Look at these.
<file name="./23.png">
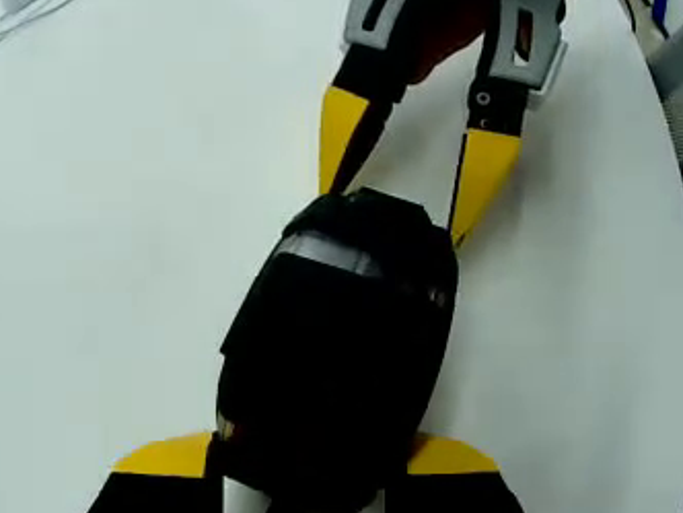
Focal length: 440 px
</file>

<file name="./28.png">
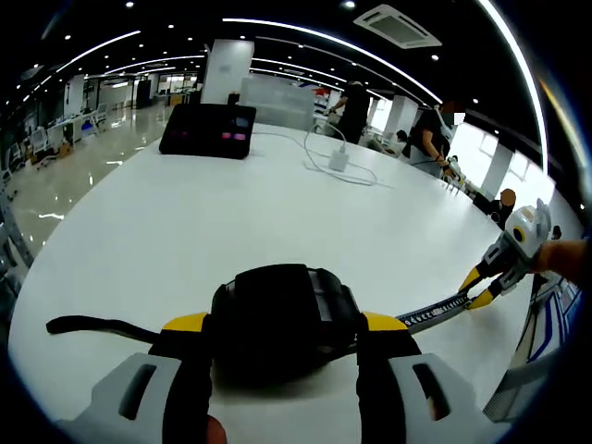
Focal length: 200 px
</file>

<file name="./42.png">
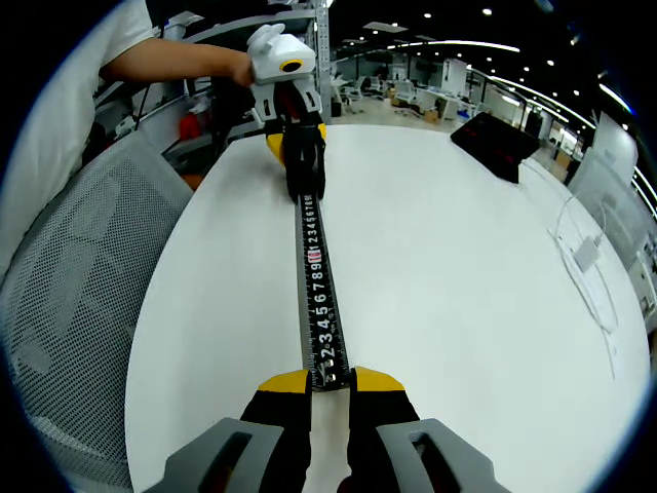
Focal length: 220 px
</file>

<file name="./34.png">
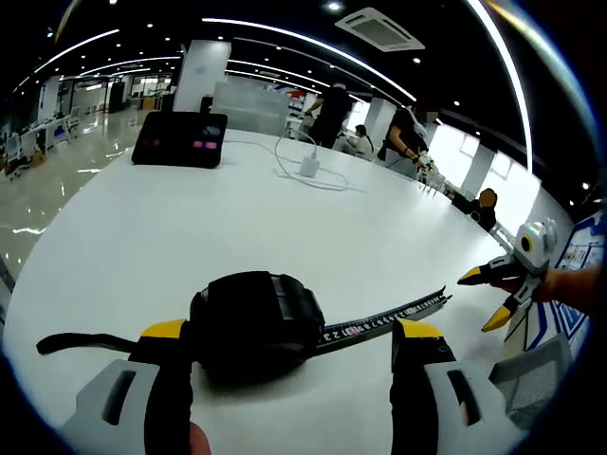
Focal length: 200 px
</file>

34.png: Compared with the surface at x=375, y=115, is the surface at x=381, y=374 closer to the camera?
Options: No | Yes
Yes
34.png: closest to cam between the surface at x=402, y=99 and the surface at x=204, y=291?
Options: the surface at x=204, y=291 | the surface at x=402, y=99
the surface at x=204, y=291
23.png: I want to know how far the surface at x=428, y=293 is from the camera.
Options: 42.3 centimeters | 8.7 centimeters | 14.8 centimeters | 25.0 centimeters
8.7 centimeters
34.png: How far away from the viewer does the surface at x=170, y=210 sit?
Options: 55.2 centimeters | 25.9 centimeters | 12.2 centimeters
25.9 centimeters
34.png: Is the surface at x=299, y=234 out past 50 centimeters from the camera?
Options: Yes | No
No
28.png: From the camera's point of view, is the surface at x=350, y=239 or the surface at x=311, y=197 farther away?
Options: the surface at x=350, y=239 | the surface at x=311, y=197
the surface at x=311, y=197
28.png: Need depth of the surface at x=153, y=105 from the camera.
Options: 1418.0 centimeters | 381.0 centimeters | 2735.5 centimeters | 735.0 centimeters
381.0 centimeters
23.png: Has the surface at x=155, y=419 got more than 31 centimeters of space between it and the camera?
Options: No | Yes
No
